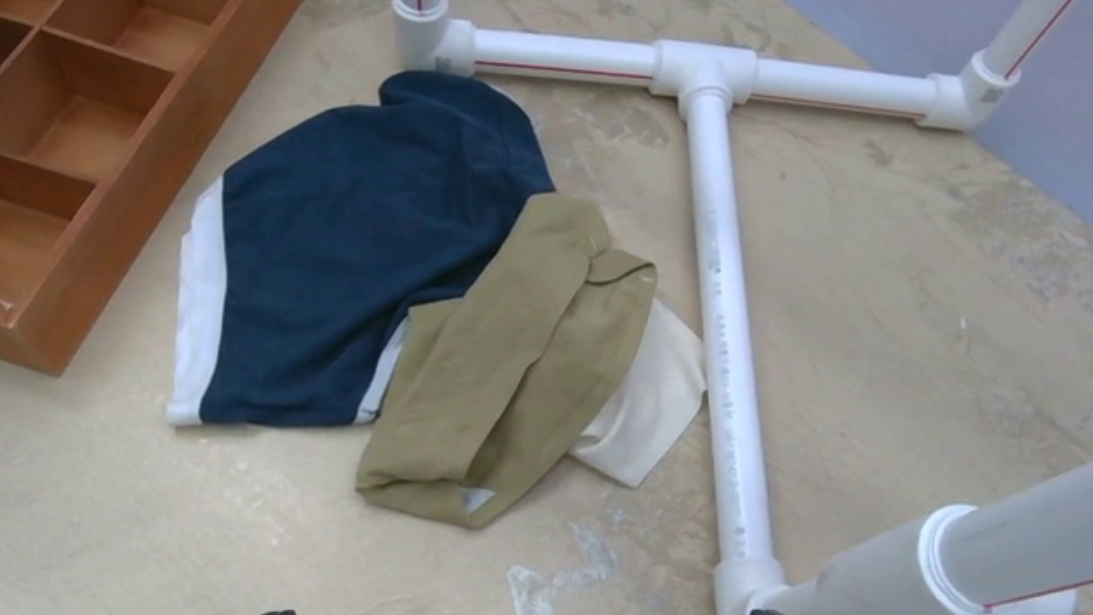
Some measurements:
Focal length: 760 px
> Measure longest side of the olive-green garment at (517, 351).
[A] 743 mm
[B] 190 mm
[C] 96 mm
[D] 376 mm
[B]
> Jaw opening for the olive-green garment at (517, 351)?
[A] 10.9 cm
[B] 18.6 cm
[A]
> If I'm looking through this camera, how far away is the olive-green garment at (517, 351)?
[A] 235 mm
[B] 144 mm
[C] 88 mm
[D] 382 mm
[D]
